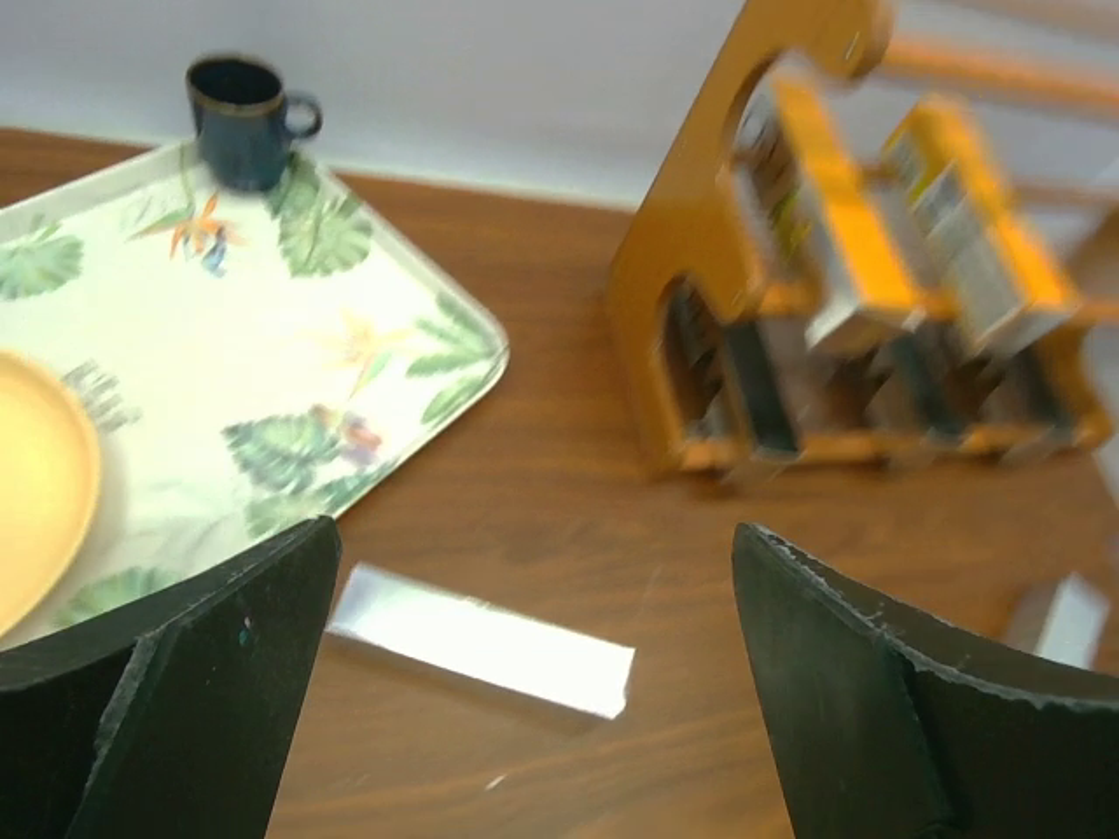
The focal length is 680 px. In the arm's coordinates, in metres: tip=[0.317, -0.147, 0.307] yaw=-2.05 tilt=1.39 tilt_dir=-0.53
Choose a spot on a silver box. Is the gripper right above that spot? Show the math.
Silver box: pixel (481, 640)
Going straight down, the gripper lands at: (416, 721)
Error right in the image ≈ 0.028 m
Error up in the image ≈ 0.037 m
Image right, in the arm's axes = (cos(yaw), sin(yaw)) = (cos(-2.05), sin(-2.05)) = (-0.461, -0.887)
Image up, in the arm's axes = (-sin(yaw), cos(yaw)) = (0.887, -0.461)
Move = error right × image right + error up × image up = 0.028 × (-0.461, -0.887) + 0.037 × (0.887, -0.461) = (0.020, -0.042) m
Target = tip + move = (0.317, -0.147) + (0.020, -0.042) = (0.337, -0.189) m
Length of the move = √(0.020² + (-0.042)²) = 0.047 m
Lined up (within 0.02 m)? 0.047 ≥ 0.02, so no
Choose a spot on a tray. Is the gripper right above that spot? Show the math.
Tray: pixel (499, 359)
Going straight down, the gripper lands at: (416, 721)
Error right in the image ≈ 0.031 m
Error up in the image ≈ 0.248 m
Image right, in the arm's axes = (cos(yaw), sin(yaw)) = (cos(-2.05), sin(-2.05)) = (-0.461, -0.887)
Image up, in the arm's axes = (-sin(yaw), cos(yaw)) = (0.887, -0.461)
Move = error right × image right + error up × image up = 0.031 × (-0.461, -0.887) + 0.248 × (0.887, -0.461) = (0.206, -0.142) m
Target = tip + move = (0.317, -0.147) + (0.206, -0.142) = (0.523, -0.289) m
Length of the move = √(0.206² + (-0.142)²) = 0.250 m
Lined up (within 0.02 m)? 0.250 ≥ 0.02, so no
